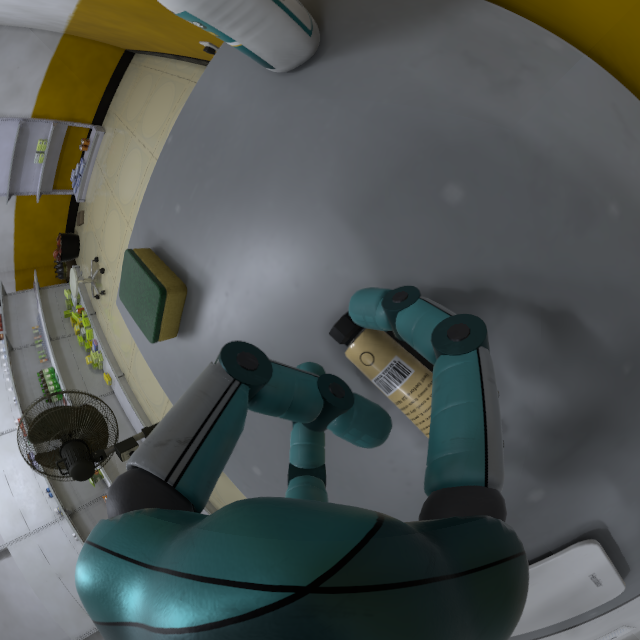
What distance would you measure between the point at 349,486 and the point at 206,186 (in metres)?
0.279

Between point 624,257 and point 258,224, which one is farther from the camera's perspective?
point 258,224

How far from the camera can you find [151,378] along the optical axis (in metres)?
1.971

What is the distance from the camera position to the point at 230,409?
0.068 meters

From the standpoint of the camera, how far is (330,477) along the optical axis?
205 millimetres

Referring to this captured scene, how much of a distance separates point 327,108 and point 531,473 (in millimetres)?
276

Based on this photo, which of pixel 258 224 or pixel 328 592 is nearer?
pixel 328 592

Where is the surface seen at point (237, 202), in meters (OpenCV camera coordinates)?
(-0.064, -0.091, 0.199)

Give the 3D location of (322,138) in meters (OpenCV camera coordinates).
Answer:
(0.002, -0.118, 0.157)

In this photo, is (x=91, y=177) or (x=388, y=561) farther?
(x=91, y=177)

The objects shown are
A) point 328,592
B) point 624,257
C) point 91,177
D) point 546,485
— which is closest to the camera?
point 328,592

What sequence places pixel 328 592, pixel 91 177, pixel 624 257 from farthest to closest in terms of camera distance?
pixel 91 177 > pixel 624 257 > pixel 328 592

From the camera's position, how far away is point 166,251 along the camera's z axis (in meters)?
0.256

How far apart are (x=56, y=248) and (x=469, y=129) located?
4.370m

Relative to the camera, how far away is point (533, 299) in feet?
0.388

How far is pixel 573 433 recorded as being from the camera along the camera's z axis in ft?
0.367

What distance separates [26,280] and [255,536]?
182.25 inches

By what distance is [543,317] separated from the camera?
11.7 centimetres

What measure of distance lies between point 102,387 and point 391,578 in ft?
10.844

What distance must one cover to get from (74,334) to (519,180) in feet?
12.331

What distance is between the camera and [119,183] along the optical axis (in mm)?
1839

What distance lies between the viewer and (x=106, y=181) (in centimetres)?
200.2

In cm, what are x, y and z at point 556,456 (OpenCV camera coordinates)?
(14.9, 8.6, 11.8)
